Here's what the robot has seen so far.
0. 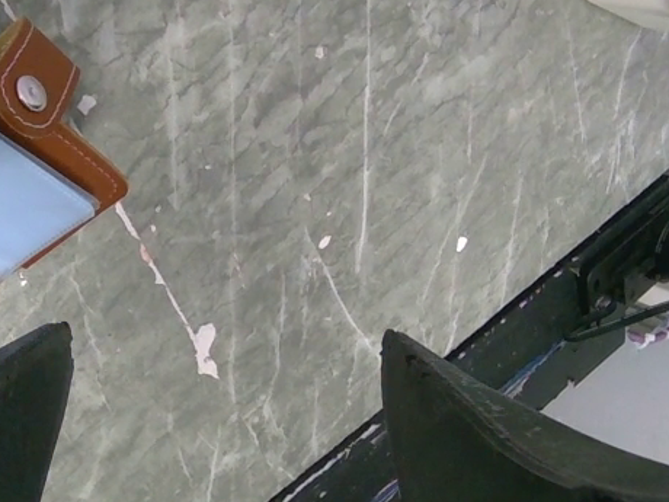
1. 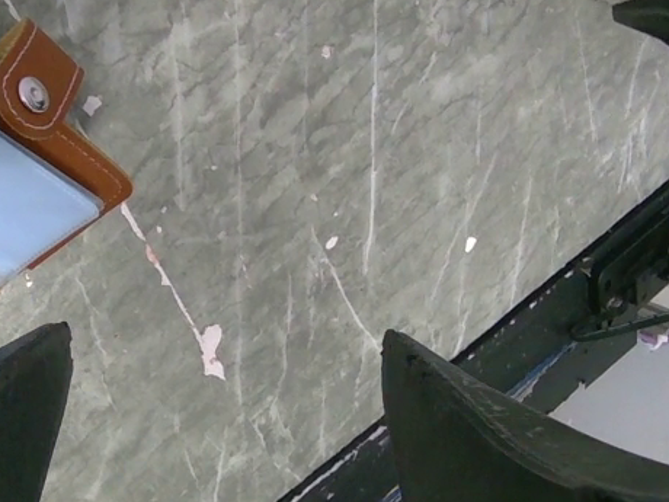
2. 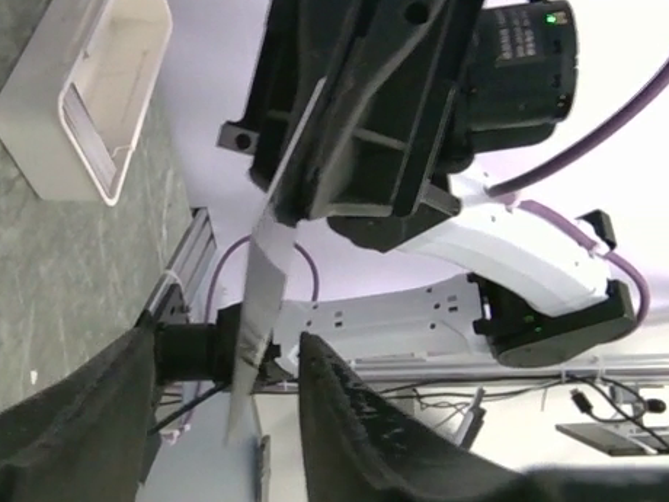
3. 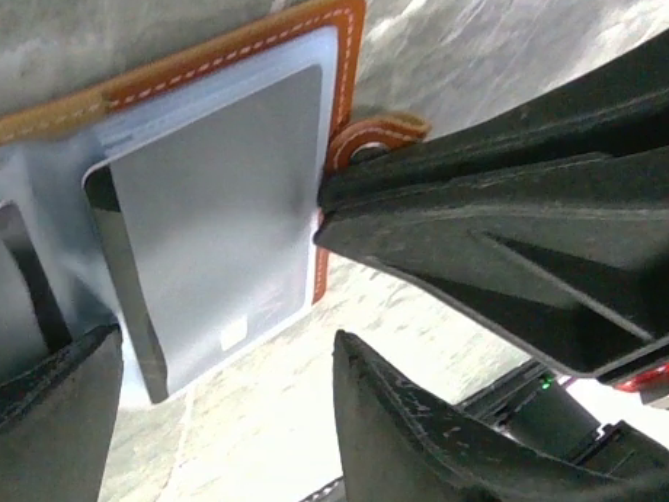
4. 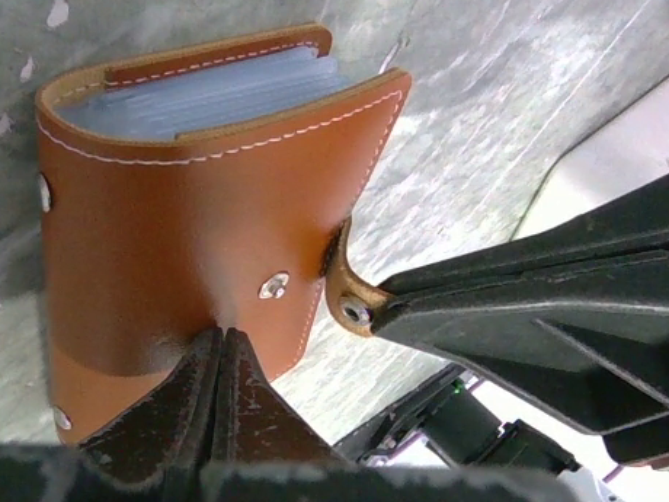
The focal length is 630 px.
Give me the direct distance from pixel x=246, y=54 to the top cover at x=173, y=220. 1.6 inches
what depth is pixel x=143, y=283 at 4.5 inches
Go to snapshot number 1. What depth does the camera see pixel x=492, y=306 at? 17.0 inches
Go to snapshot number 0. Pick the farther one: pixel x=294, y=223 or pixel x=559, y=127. pixel x=559, y=127
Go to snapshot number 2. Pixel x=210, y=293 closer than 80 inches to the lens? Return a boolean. true
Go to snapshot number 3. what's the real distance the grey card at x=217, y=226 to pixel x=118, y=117 1.6 inches
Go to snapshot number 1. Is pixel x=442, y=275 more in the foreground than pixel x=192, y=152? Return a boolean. false
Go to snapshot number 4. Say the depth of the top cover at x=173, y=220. 4.1 inches
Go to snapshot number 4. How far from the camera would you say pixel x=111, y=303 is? 4.5 inches
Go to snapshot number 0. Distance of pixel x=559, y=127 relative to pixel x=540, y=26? 2.7 inches
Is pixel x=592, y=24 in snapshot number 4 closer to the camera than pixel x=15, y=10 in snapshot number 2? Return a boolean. true
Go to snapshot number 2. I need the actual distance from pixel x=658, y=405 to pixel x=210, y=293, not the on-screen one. 25.5 inches
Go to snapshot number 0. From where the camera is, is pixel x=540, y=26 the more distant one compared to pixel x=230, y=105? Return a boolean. true
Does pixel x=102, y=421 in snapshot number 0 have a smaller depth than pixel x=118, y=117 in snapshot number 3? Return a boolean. false
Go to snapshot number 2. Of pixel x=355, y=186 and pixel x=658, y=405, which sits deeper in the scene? pixel x=658, y=405
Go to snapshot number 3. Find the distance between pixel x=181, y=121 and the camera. 4.6 inches
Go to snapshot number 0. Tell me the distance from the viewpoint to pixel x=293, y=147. 11.9 inches
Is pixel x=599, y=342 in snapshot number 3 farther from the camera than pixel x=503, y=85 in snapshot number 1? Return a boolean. false
